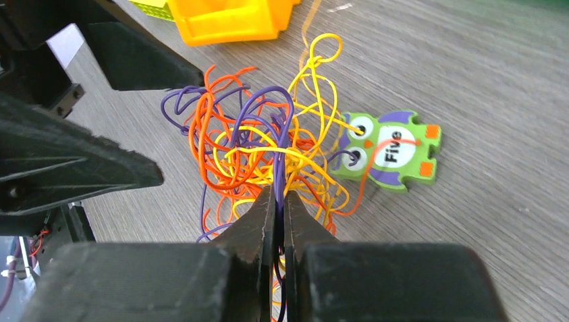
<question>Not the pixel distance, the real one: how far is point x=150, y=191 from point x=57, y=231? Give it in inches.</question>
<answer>roughly 7 in</answer>
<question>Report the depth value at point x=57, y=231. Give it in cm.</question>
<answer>roughly 38 cm</answer>
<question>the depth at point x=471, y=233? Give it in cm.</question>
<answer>roughly 18 cm</answer>
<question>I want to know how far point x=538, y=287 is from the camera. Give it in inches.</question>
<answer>roughly 6 in</answer>
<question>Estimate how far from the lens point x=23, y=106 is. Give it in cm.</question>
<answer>roughly 13 cm</answer>
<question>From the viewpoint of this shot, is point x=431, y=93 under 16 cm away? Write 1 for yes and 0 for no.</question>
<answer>0</answer>
